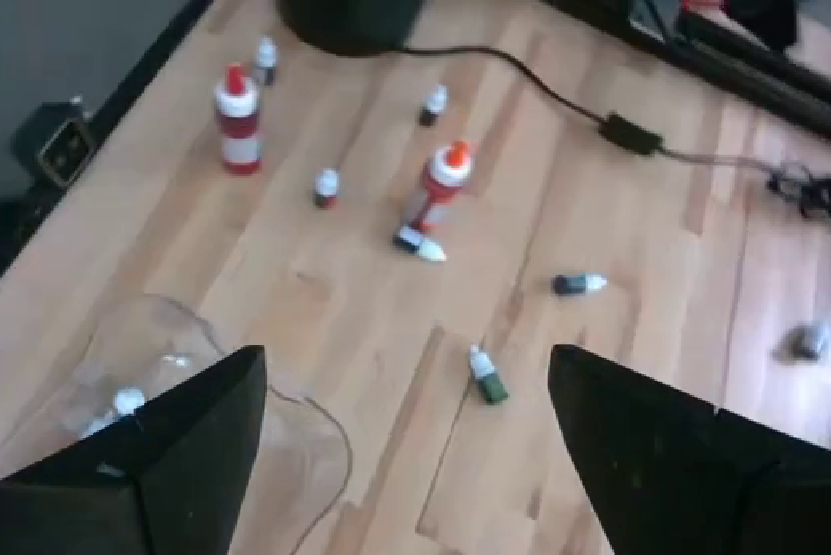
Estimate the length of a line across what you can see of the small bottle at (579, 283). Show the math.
True size: about 4.9 cm
Opposite edges: (553, 286), (606, 282)
Size in pixels = sqrt((606 - 553)^2 + (286 - 282)^2) = 53 px
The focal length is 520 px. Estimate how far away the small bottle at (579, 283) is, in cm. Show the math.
Depth = focal length * true size / size in pixels = 520 * 4.9 / 53 = 48.1 cm
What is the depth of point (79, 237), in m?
0.41
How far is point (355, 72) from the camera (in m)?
0.51
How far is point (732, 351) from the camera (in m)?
0.48
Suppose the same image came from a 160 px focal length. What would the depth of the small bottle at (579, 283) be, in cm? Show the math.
Depth = focal length * true size / size in pixels = 160 * 4.9 / 53 = 14.8 cm
